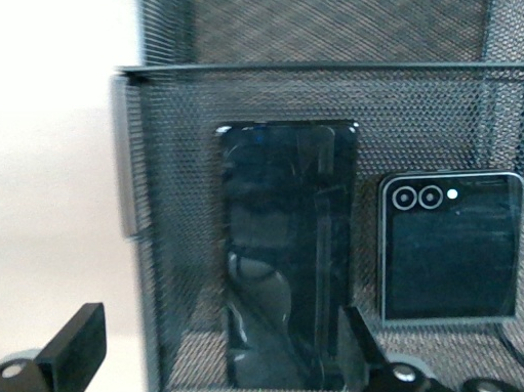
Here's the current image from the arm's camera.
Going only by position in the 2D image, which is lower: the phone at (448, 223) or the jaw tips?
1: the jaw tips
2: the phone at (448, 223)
1
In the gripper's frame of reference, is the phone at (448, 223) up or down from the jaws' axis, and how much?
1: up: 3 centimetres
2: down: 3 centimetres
1
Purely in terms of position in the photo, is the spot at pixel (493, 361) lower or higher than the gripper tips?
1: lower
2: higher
1
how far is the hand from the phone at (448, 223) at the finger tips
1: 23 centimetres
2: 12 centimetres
2
